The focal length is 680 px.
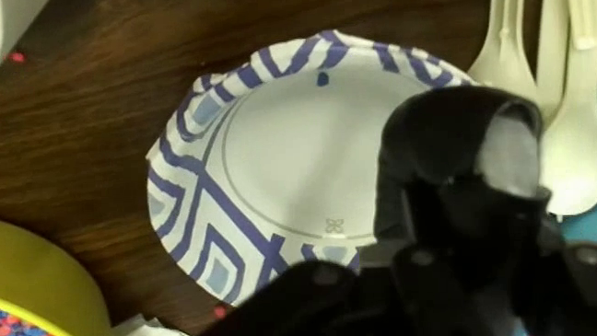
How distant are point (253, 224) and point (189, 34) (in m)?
0.097

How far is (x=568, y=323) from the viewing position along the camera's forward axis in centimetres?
11.4

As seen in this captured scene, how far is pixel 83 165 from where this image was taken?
311mm

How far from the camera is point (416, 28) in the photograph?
0.840 feet

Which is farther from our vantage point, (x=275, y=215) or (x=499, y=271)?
(x=275, y=215)

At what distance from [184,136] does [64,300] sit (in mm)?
113

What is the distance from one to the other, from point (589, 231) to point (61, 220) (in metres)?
0.242

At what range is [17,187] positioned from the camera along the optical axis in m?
0.322

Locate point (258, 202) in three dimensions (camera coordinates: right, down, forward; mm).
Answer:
(-18, 16, 314)

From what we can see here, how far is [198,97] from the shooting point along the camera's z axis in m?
0.233

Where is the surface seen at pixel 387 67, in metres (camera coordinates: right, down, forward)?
(0.030, -0.033, 0.222)

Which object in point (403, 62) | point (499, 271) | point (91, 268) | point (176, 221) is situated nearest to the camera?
point (499, 271)

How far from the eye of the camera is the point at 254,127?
287 millimetres

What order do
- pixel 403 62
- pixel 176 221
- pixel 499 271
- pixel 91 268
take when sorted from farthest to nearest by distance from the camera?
pixel 91 268 > pixel 176 221 > pixel 403 62 > pixel 499 271

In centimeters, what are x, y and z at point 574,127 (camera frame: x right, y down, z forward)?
(11.4, -1.7, 27.0)

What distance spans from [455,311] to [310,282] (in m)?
0.026

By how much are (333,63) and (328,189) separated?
0.323ft

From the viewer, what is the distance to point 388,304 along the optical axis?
12.1cm

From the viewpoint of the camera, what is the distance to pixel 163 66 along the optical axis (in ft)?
0.898

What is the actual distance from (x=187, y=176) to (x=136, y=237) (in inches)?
3.38

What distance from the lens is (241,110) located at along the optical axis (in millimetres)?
281

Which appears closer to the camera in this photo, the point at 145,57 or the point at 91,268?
the point at 145,57

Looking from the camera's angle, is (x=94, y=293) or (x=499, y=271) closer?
(x=499, y=271)
